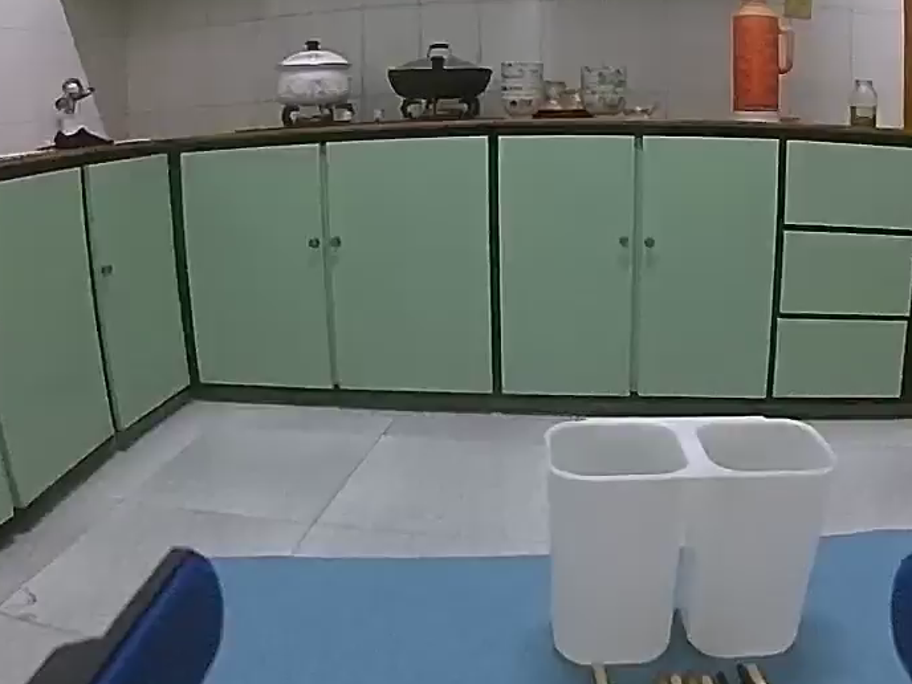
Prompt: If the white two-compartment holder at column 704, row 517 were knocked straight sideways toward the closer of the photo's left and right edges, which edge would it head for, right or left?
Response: right

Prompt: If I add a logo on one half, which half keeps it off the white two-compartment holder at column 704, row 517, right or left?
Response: left

